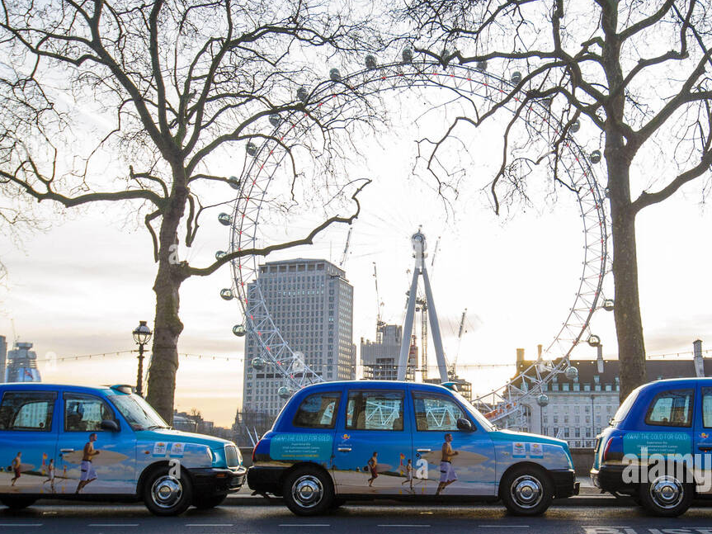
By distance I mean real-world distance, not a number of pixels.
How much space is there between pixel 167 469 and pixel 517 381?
33.1 metres

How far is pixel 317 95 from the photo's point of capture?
67.6 ft

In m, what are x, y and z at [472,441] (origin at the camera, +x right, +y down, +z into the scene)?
(1.63, 2.46, 11.04)

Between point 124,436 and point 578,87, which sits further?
point 578,87

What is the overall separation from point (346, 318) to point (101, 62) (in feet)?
82.7

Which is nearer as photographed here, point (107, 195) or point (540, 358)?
point (107, 195)

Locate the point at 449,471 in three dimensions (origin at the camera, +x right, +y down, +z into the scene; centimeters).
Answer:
(130, 286, 1099)

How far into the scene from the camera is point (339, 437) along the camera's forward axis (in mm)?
11383

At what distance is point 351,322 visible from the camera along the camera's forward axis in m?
43.4

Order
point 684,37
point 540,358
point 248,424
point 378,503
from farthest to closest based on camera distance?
point 248,424 > point 540,358 > point 684,37 > point 378,503

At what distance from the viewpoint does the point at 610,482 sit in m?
10.9

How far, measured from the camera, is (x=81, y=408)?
40.0 feet

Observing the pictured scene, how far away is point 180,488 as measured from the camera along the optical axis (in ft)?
37.9

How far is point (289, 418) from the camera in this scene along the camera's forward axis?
1163cm

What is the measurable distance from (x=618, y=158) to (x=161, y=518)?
11406 mm

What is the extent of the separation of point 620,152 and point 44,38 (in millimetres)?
13458

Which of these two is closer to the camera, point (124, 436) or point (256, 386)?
point (124, 436)

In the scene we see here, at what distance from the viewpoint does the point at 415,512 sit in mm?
11887

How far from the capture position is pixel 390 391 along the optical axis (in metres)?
11.6

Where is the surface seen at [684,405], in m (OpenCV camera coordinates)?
(4.66, 1.97, 10.91)

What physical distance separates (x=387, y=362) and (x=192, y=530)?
56.7 m

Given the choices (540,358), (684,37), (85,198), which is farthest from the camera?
(540,358)

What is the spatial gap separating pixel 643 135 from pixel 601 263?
65.0 ft
